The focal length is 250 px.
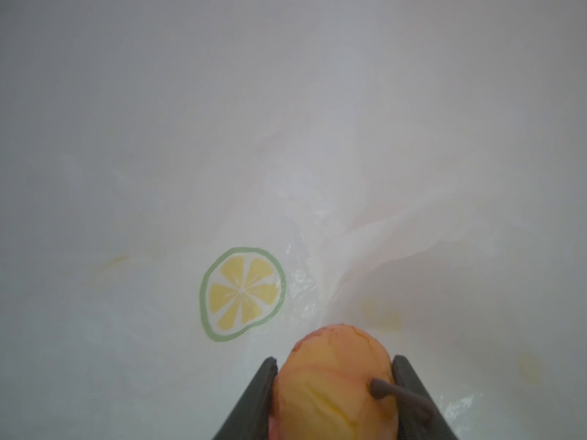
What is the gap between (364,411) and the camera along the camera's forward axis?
68 mm

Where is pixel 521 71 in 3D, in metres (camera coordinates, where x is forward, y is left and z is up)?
(0.142, -0.143, 0.088)

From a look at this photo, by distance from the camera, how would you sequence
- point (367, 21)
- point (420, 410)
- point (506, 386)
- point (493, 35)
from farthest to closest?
point (367, 21), point (493, 35), point (506, 386), point (420, 410)

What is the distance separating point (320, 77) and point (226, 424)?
0.755ft

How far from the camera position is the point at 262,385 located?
0.257 feet

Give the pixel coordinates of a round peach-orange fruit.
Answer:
[330,381]

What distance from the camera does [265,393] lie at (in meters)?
0.076

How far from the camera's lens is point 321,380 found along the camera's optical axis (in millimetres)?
73

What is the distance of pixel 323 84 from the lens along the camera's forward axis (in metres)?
0.215

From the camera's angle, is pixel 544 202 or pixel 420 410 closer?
pixel 420 410

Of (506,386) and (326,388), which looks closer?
(326,388)

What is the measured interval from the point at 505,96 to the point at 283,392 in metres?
0.197

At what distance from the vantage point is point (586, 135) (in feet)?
0.375

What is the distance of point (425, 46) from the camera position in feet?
0.613

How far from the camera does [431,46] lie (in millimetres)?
184

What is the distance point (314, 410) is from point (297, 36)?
0.264m

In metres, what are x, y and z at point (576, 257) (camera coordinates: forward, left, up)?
(0.105, -0.135, -0.017)

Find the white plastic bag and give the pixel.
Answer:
[295, 152]

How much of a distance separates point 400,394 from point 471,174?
135mm
